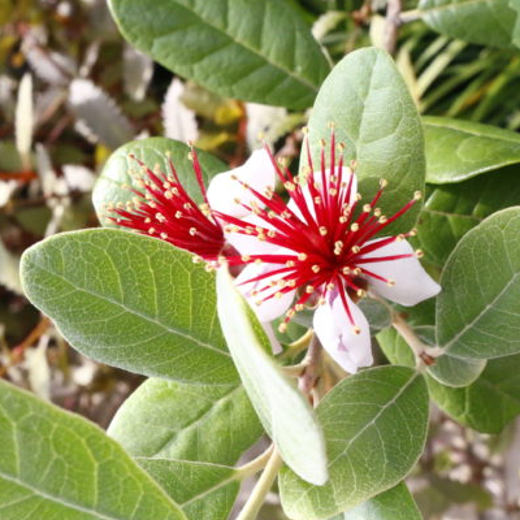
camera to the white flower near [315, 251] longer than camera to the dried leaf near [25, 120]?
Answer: no
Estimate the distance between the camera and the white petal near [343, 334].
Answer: 213 mm
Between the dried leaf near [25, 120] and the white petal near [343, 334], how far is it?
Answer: 187 mm
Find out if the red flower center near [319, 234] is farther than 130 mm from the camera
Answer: yes
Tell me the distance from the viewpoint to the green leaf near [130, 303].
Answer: 214 mm
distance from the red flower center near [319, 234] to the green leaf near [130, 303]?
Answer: 36 mm
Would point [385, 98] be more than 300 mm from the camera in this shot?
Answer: no
